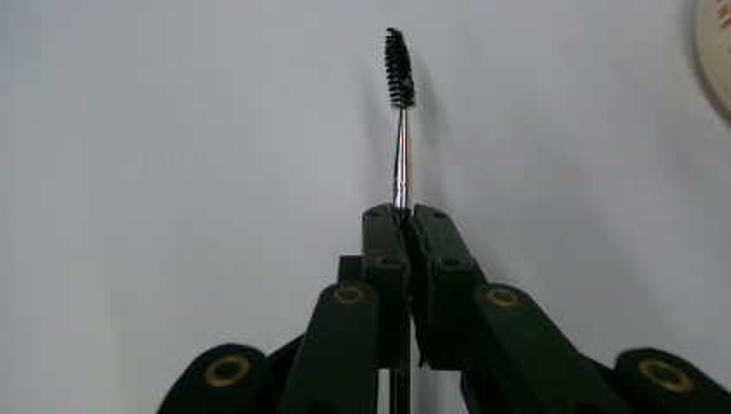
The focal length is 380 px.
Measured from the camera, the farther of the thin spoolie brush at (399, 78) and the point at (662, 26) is the point at (662, 26).
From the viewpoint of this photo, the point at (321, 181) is 5.3 inches away.
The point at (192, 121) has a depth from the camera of 5.8 inches.
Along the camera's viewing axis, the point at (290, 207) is 5.3 inches out.
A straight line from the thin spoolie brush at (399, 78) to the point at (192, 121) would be 3.6 inches long.
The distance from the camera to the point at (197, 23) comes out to 6.3 inches.
